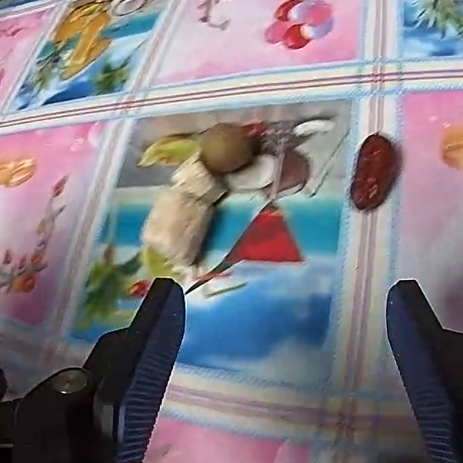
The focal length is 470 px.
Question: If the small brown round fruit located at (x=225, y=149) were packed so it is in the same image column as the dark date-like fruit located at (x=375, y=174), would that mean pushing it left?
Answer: No

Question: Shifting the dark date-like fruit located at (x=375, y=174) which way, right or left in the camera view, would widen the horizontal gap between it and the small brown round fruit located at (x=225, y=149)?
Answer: Right

